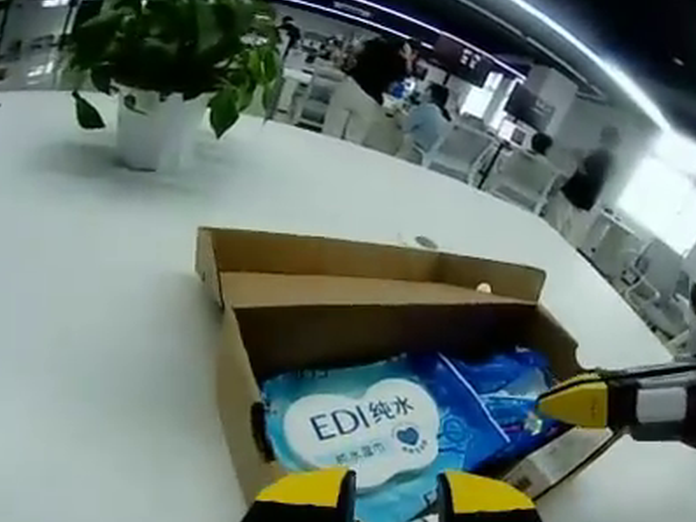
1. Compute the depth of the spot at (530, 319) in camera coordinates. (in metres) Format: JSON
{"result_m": 0.33}
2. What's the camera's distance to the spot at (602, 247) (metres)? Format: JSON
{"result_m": 3.66}
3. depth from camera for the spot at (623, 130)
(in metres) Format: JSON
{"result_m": 3.88}
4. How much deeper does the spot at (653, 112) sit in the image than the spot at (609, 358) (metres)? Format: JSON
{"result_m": 2.74}
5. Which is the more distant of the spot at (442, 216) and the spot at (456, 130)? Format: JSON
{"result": "spot at (456, 130)"}
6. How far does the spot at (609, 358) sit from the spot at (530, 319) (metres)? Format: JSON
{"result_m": 0.32}
